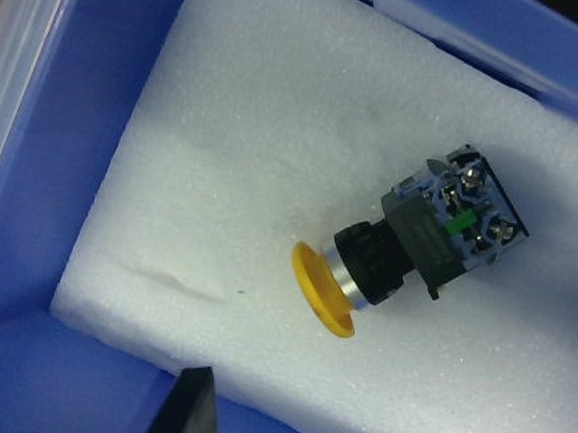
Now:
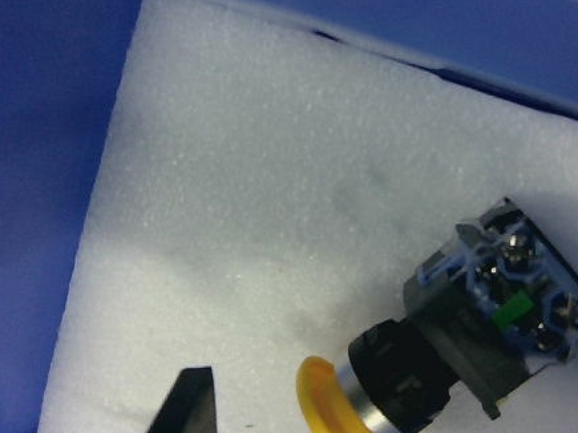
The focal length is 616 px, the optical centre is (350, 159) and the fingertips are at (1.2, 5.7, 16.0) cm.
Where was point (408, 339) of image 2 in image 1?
[383, 233]
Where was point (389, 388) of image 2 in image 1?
[365, 265]
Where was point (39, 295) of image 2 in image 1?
[85, 165]
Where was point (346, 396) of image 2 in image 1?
[329, 268]
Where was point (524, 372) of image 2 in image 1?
[462, 268]
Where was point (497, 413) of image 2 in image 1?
[437, 296]
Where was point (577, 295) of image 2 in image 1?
[508, 218]
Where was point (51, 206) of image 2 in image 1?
[110, 93]
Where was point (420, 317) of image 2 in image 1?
[393, 219]
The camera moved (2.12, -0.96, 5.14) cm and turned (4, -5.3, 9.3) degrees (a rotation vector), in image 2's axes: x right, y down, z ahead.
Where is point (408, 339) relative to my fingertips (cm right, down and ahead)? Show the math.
Same point in image 1: (383, 233)
Lens distortion: small
Without the rotation = (383, 233) rotated by (-4, 5.3, -9.3) degrees = (456, 267)
Disparity in y = 267 - 339 = -72 px
Pixels from centre = 267 - 159 = 108 px
Depth = (focal length * move down - pixels from centre * move ahead) / disparity = (616 * (-0.96) - 108 * 5.14) / (-72) = (-591.36 - 555.12) / (-72) = -1146.48 / (-72) = 15.9 cm
Right of the camera = (x - centre x) * depth / focal length = (408 - 350) * 15.9 / 616 = 1.5 cm
Down from the camera = (y - centre y) * depth / focal length = (339 - 159) * 15.9 / 616 = 4.6 cm
Offset = (right, down, depth) - fingertips = (1.5, 4.6, 15.9) - (1.2, 5.7, 16.0) = (0.3, -1.1, -0.1) cm
Between the fingers? maybe
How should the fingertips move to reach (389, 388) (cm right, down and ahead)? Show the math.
Same point in image 1: (365, 265)
Lens distortion: small
Without the rotation = (365, 265) rotated by (-4, 5.3, -9.3) degrees = (444, 302)
Disparity in y = 302 - 388 = -86 px
Pixels from centre = 302 - 159 = 143 px
Depth = (focal length * move down - pixels from centre * move ahead) / disparity = (616 * (-0.96) - 143 * 5.14) / (-86) = (-591.36 - 735.02) / (-86) = -1326.38 / (-86) = 15.4 cm
Right of the camera = (x - centre x) * depth / focal length = (389 - 350) * 15.4 / 616 = 1.0 cm
Down from the camera = (y - centre y) * depth / focal length = (388 - 159) * 15.4 / 616 = 5.7 cm
Offset = (right, down, depth) - fingertips = (1.0, 5.7, 15.4) - (1.2, 5.7, 16.0) = (-0.2, 0.0, -0.6) cm
Between the fingers? yes
